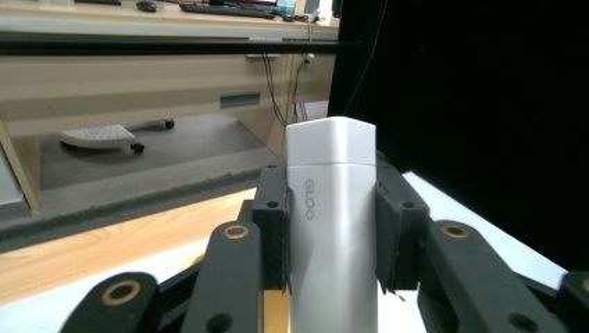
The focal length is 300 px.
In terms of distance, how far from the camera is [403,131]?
1.48 meters

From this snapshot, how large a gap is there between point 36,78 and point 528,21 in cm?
162.4

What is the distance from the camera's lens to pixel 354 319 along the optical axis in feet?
0.27

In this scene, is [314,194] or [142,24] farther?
[142,24]

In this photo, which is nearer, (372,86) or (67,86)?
(67,86)

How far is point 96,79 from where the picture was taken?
1107mm

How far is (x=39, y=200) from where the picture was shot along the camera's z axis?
1.26m

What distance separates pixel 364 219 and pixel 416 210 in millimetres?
16

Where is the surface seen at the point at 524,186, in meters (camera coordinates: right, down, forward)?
(0.814, 0.071, 1.061)

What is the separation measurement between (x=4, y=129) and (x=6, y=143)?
50 millimetres

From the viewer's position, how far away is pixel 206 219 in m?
0.43

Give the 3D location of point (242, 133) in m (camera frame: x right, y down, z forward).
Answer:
(-0.351, -0.220, 2.019)

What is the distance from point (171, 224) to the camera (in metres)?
0.41

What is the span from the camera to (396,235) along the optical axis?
0.08 m

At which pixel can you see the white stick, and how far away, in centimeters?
[332,228], 8.4 centimeters

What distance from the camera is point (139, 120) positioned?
4.170 feet

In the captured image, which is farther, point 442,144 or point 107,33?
point 442,144

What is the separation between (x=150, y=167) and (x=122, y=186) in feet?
0.62
